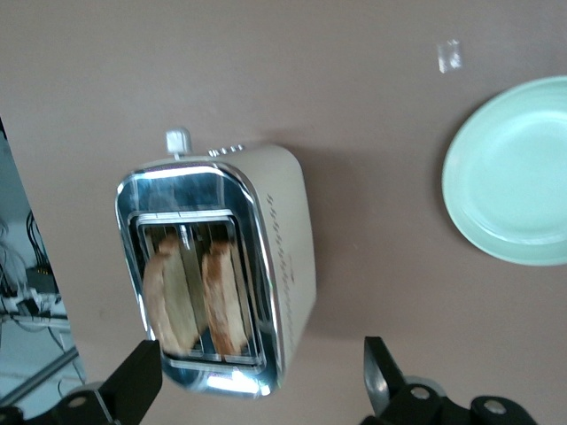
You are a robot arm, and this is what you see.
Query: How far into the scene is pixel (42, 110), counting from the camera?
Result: Around 53.8 cm.
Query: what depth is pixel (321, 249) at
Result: Around 47.7 cm.
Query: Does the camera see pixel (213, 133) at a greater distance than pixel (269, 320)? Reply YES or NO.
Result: YES.
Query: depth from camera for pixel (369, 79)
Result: Around 40.1 cm.
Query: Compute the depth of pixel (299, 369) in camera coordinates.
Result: Around 54.4 cm.
